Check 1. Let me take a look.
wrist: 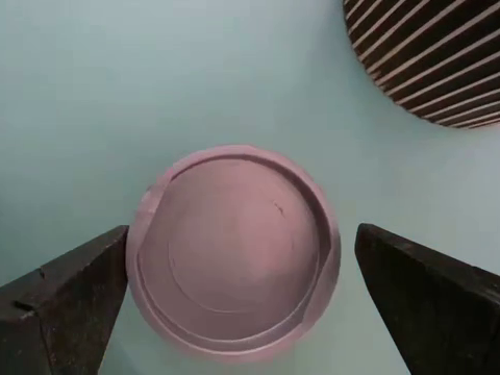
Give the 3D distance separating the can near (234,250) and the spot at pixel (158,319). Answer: 1.2 inches
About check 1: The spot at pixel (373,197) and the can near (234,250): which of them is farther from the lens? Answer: the spot at pixel (373,197)
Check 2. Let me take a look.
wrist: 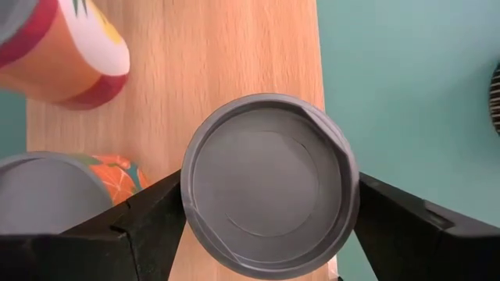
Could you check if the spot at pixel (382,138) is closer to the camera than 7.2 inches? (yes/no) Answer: no
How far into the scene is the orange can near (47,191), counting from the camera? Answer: 4.4 inches
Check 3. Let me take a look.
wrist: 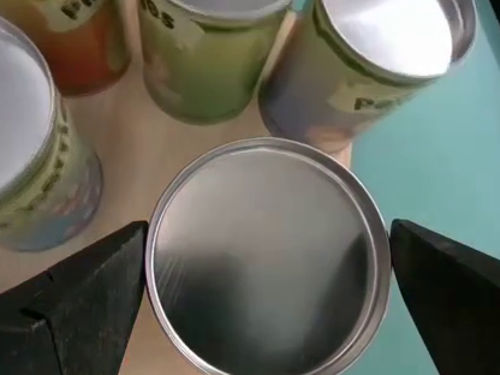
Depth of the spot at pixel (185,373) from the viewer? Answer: 7.6 inches
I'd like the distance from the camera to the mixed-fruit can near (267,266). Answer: 4.3 inches
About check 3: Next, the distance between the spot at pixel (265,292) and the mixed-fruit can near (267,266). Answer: 0.3 inches
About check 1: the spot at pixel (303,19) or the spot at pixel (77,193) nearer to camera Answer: the spot at pixel (77,193)
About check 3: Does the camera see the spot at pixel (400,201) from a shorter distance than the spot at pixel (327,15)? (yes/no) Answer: no
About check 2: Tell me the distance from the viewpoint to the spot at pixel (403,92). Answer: 9.3 inches
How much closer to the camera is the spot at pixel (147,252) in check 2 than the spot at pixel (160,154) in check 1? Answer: 3.8 inches
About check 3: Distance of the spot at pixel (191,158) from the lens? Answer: 8.6 inches
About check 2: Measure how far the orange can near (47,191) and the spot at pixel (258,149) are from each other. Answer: 3.8 inches
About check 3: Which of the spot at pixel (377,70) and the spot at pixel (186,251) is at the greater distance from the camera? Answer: the spot at pixel (377,70)
